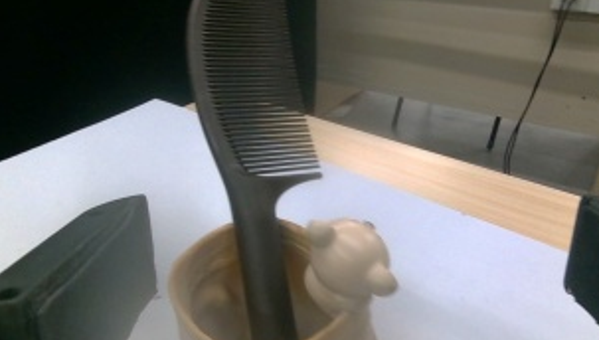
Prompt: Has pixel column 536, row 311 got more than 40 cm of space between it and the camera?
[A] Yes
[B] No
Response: [B]

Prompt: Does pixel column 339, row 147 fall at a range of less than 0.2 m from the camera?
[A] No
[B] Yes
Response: [A]

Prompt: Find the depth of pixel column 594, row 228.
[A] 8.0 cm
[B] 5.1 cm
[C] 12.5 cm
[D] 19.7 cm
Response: [A]

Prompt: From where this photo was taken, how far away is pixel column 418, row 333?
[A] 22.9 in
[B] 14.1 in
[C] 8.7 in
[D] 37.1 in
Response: [C]

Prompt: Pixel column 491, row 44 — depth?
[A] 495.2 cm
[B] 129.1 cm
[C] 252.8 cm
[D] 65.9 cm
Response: [B]

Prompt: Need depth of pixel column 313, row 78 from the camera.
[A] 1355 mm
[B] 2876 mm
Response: [A]

